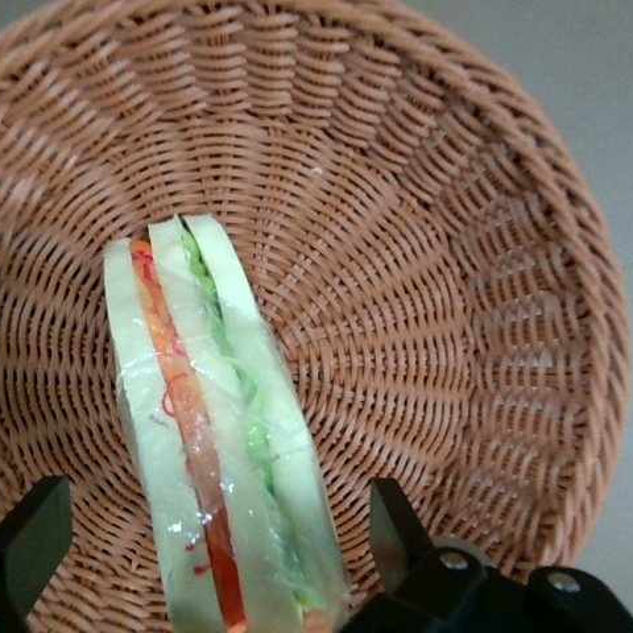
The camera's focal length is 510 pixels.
Query: Determine the displacement, expressed in the gripper frame, that brings the fingertips to the basket located at (456, 264).
Result: right: 9.9cm, up: 6.7cm and forward: 7.3cm
Query: tell me up or down in the wrist image to point at the sandwich located at (220, 450)
Result: up
